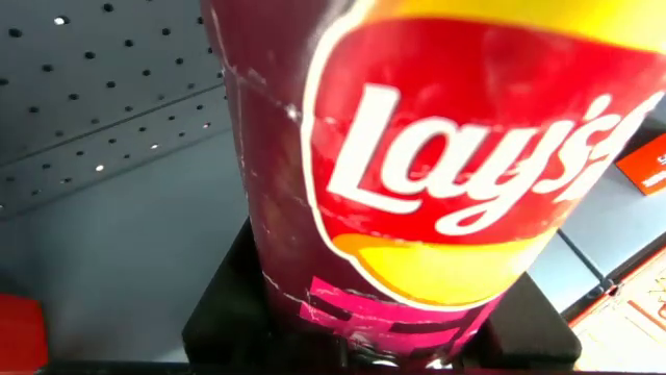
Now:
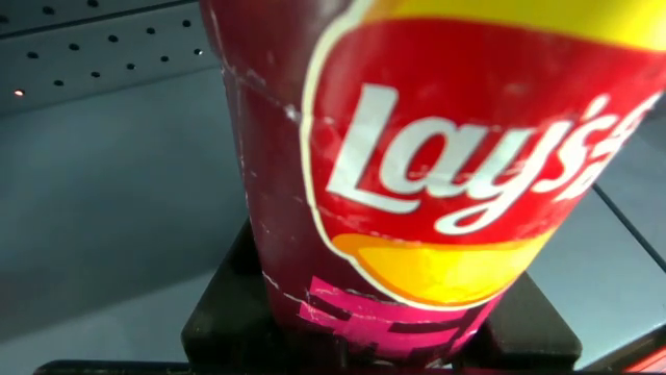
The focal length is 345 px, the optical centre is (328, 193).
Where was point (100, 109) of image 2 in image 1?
[139, 191]
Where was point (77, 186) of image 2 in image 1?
[138, 261]
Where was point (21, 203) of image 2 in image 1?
[98, 281]
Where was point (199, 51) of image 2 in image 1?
[211, 130]
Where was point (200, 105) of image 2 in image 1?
[220, 177]
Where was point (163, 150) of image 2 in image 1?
[199, 220]
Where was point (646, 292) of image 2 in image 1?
[567, 281]
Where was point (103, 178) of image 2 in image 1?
[157, 251]
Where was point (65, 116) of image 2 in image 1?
[111, 201]
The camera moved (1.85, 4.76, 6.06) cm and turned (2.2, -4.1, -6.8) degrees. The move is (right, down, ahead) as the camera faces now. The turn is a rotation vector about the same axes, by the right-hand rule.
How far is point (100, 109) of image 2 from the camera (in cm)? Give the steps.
Match in image 1: (139, 191)
Lens distortion: small
Without the rotation = (139, 191) rotated by (-2.2, 4.1, 6.8) degrees = (171, 184)
Disparity in y = 184 − 109 = 75 px
Pixels from centre = 184 − 193 = -9 px
Depth = (focal length × move down − pixels from centre × move ahead) / disparity = (345 × 4.76 − (-9) × 6.06) / 75 = (1642.2 − (-54.54)) / 75 = 1696.74 / 75 = 22.6 cm
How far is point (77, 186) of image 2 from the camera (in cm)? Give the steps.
Match in image 1: (138, 261)
Lens distortion: small
Without the rotation = (138, 261) rotated by (-2.2, 4.1, 6.8) degrees = (161, 251)
Disparity in x = 161 − 77 = 84 px
Pixels from centre = 161 − 328 = -167 px
Depth = (focal length × move right − pixels from centre × move ahead) / disparity = (345 × 1.85 − (-167) × 6.06) / 84 = (638.25 − (-1012.02)) / 84 = 1650.27 / 84 = 19.6 cm
